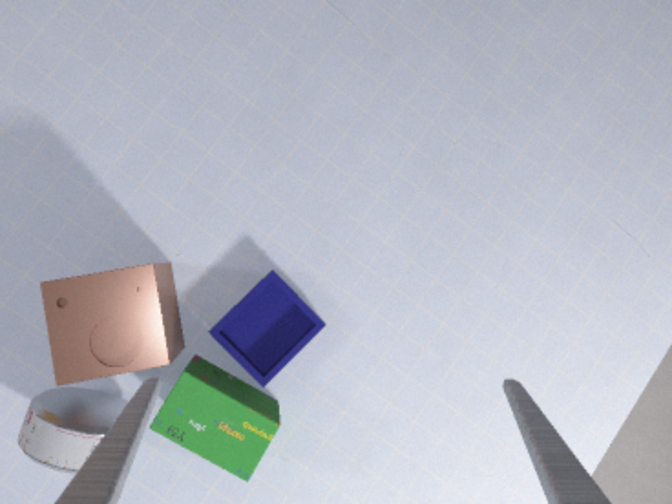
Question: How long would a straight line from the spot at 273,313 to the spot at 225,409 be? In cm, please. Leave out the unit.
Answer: 9.6

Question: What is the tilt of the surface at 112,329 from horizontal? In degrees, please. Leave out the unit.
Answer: 1

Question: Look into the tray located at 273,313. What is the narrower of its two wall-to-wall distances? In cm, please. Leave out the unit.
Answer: 5.4

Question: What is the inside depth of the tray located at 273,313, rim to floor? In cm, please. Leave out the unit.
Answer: 1.5

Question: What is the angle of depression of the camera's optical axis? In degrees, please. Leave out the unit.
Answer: 82

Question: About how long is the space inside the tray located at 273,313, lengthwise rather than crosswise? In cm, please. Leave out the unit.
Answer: 6.3

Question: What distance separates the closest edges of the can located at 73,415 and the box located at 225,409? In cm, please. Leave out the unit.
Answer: 1.0

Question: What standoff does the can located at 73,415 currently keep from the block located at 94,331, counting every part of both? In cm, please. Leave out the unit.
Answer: 1.7

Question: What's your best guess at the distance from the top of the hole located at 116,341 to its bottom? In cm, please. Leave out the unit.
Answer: 0.3

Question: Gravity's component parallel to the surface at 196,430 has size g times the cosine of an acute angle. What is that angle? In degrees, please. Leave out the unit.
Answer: 90

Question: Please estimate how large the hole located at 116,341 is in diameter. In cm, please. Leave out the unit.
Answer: 3.8

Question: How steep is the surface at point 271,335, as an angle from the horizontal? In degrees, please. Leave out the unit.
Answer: 0

